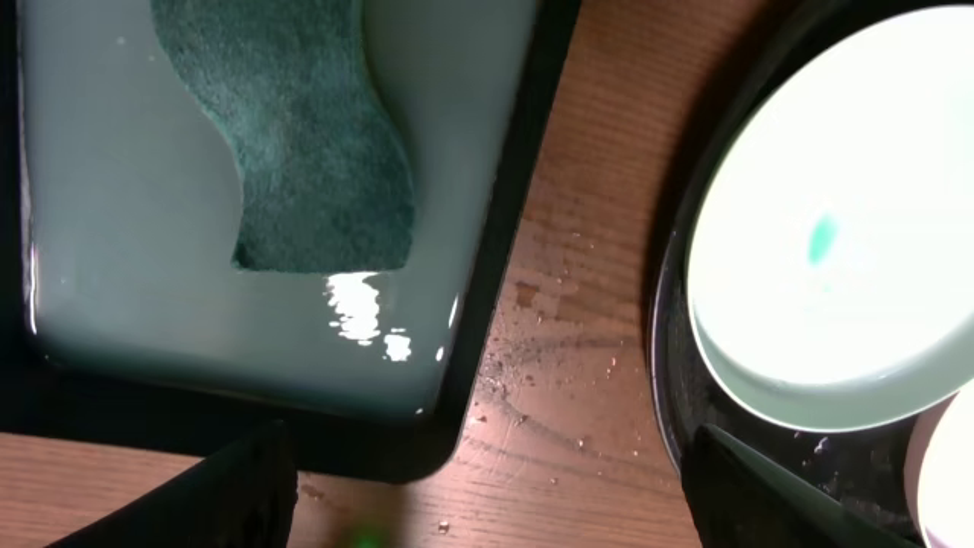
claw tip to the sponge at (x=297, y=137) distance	130 millimetres
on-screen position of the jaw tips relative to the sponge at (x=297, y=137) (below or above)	below
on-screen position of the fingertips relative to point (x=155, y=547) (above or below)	above
